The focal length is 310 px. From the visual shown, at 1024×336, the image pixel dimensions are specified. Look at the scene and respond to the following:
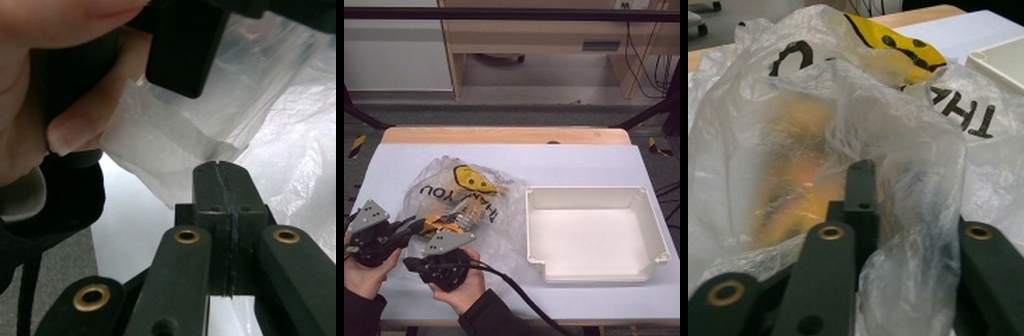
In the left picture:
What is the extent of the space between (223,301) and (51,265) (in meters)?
1.069

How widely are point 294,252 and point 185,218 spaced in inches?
1.35

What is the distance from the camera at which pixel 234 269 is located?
3.09 inches

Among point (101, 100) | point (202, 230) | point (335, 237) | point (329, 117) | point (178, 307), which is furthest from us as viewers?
point (329, 117)

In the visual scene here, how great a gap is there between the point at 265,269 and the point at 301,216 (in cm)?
14.3

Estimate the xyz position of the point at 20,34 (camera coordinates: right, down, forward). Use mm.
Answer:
(-31, -28, 66)

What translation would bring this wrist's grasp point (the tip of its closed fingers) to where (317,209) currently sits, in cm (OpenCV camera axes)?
(8.1, 2.1, 8.3)

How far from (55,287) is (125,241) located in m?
0.941

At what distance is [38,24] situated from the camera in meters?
0.063

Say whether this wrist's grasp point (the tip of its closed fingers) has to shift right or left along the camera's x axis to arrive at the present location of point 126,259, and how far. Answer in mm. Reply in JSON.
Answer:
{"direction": "left", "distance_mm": 45}

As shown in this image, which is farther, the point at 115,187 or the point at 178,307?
the point at 115,187

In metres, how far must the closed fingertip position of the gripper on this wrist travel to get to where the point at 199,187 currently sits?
0.021

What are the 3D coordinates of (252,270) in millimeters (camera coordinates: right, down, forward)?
(22, 27, 78)

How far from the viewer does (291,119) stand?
26.8 cm

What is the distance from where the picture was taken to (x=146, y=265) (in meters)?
0.204

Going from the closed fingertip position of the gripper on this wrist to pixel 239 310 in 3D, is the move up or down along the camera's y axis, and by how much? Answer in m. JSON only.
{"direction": "down", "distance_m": 0.072}

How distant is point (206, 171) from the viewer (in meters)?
0.105

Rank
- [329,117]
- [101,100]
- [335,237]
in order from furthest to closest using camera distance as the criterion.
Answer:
[329,117] → [335,237] → [101,100]

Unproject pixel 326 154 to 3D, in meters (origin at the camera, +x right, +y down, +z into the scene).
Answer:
(0.124, -0.010, 0.227)

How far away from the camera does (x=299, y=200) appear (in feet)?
0.669

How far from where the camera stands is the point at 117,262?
8.35 inches

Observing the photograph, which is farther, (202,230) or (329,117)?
(329,117)

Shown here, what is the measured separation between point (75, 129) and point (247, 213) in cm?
7.3

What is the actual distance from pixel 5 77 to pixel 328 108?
0.259 metres

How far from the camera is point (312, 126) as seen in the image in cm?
25.4

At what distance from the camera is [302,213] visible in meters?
0.195
